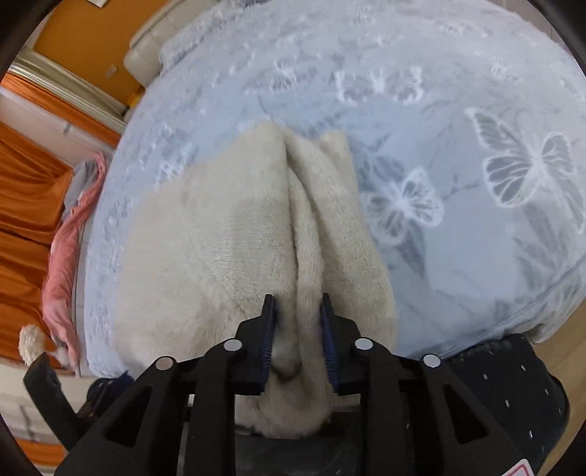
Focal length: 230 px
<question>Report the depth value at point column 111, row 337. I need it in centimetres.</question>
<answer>roughly 35.7 centimetres</answer>
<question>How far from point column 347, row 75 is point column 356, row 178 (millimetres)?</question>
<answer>roughly 169 millimetres</answer>
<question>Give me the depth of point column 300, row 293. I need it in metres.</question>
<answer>roughly 0.125 metres</answer>
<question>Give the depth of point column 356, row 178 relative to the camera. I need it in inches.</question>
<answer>roughly 7.3 inches</answer>
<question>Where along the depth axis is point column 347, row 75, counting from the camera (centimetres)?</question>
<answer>roughly 22.9 centimetres</answer>
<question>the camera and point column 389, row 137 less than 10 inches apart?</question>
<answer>yes</answer>
